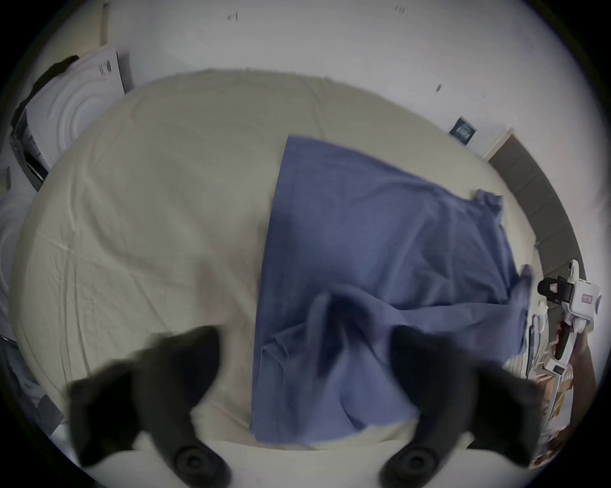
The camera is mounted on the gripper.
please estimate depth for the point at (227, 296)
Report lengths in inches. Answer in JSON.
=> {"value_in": 5.8}
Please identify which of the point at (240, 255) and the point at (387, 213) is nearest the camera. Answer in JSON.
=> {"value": "point at (240, 255)"}
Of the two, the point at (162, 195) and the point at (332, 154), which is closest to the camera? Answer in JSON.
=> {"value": "point at (162, 195)"}
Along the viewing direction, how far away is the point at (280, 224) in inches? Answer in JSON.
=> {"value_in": 7.2}
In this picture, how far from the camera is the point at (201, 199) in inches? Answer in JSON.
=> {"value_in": 7.0}
